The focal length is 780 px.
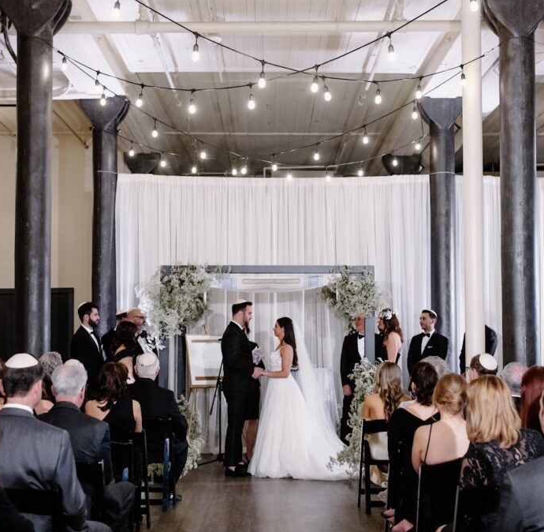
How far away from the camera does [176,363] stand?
914 cm

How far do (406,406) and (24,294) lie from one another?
3.88 m

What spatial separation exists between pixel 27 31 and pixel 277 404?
4430 millimetres

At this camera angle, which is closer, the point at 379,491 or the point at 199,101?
the point at 379,491

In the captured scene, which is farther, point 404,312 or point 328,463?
point 404,312

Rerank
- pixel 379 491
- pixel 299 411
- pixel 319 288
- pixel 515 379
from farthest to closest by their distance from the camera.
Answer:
pixel 319 288 → pixel 299 411 → pixel 379 491 → pixel 515 379

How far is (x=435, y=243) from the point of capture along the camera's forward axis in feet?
35.0

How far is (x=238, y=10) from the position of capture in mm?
8565

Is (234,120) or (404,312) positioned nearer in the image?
(404,312)

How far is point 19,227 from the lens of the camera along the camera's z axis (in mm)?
7227

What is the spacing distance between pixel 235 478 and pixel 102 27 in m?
4.85

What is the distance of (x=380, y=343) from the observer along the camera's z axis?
10101mm

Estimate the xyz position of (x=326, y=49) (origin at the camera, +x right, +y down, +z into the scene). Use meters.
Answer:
(0.65, -2.60, 9.30)

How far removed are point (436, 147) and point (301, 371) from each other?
376 cm

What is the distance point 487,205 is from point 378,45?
304 centimetres

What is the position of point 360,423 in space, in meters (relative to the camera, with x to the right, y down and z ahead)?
(0.84, 1.49, 7.34)

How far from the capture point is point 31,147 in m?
7.18

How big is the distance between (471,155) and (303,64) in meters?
3.25

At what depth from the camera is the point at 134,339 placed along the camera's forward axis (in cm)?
729

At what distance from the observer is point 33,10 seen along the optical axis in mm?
7271

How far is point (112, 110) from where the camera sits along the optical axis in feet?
35.1

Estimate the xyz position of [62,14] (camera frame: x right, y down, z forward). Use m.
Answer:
(-1.98, -2.37, 7.33)

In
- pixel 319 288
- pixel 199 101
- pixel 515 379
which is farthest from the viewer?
pixel 199 101
